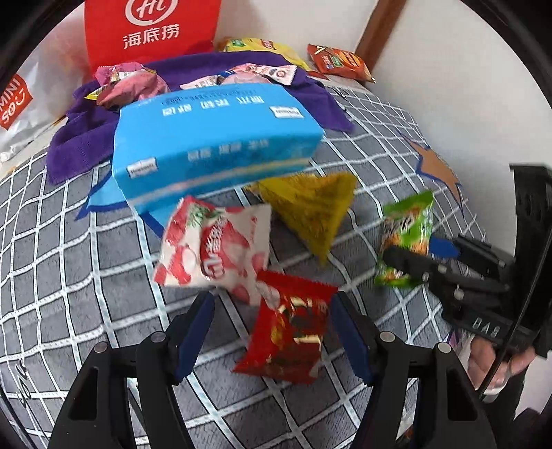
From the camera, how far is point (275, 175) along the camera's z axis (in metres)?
0.18

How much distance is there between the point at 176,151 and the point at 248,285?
9.3 cm

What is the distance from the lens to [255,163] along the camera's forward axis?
0.501 ft

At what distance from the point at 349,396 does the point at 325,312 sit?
8.0 centimetres

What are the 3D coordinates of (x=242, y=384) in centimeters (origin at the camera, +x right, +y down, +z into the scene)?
(-1.8, 8.9, 10.7)

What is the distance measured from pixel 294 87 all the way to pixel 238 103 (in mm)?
172

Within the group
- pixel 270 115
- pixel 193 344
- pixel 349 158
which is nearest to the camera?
pixel 193 344

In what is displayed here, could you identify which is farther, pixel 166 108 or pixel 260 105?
pixel 260 105

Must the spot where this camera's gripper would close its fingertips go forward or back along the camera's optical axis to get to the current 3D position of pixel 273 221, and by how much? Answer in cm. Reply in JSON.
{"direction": "forward", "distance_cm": 3.3}

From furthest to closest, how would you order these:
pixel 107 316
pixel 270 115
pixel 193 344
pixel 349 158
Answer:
pixel 349 158 > pixel 270 115 > pixel 107 316 > pixel 193 344

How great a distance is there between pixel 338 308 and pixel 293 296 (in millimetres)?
25

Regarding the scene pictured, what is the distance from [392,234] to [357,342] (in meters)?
0.11

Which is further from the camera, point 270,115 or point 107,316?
point 270,115

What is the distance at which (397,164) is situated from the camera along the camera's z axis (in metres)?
0.24

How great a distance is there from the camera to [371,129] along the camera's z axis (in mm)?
272

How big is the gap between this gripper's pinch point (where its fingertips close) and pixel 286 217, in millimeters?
55

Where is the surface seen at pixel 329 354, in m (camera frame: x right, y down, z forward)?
(0.039, 0.078, 0.126)

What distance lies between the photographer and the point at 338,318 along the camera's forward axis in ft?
0.32

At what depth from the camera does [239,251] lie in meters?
0.14

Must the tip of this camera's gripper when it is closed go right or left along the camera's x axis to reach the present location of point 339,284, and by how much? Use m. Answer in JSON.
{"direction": "right", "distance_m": 0.049}

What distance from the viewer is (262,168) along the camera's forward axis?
0.16m

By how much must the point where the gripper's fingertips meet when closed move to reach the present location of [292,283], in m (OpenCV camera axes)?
(0.011, -0.011, -0.018)

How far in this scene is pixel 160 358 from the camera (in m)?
0.06

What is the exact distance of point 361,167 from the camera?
0.22m

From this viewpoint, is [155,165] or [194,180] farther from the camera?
[194,180]

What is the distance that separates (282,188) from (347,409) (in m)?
0.17

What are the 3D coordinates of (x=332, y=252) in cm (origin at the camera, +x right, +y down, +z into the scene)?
(4.7, 1.0, 16.2)
